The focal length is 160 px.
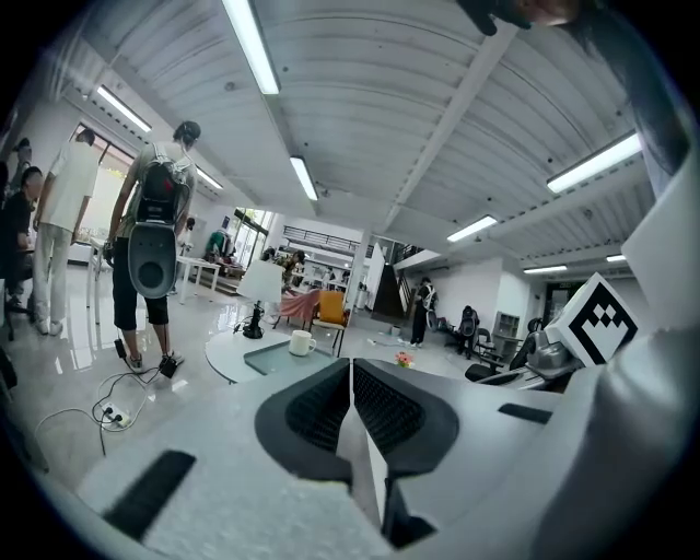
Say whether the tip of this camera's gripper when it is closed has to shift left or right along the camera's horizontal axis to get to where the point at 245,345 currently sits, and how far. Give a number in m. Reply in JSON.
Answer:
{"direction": "left", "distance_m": 0.442}

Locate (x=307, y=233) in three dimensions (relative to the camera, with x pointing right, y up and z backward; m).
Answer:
(-1.214, 1.284, -4.449)

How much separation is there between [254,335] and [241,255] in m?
5.260

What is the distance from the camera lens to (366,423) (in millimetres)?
82

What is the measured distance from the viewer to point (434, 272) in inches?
226.41

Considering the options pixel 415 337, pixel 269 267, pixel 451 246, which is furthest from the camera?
pixel 451 246

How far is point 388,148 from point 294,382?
2506 millimetres

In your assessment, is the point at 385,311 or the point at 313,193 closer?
the point at 313,193

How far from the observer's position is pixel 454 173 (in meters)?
1.830

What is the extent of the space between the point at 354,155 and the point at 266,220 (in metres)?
3.852

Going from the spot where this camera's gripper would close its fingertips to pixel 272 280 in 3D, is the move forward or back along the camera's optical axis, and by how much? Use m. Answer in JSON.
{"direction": "forward", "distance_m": 0.583}

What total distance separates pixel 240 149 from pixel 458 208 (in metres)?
4.029

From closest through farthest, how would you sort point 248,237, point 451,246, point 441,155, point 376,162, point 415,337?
point 441,155, point 376,162, point 415,337, point 451,246, point 248,237

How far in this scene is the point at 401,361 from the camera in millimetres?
1078

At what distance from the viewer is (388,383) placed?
72 mm

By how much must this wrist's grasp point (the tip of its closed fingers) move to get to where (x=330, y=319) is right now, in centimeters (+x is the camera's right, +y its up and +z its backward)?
(-28.9, -50.0, -210.2)

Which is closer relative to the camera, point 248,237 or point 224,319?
point 224,319

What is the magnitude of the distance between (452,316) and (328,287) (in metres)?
3.924

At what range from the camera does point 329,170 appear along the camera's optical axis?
8.293ft

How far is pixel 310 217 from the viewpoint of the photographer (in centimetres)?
427.7

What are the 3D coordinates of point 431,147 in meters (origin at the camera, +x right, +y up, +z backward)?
(0.896, 1.487, -1.458)

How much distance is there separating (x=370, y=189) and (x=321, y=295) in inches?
84.36

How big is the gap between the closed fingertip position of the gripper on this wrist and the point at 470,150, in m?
2.412

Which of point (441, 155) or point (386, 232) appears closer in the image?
point (441, 155)

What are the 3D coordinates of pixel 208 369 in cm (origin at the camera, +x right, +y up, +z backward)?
(-129.2, -81.2, -111.0)

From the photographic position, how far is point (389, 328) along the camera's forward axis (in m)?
4.262

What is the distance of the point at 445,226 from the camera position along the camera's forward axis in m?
3.337
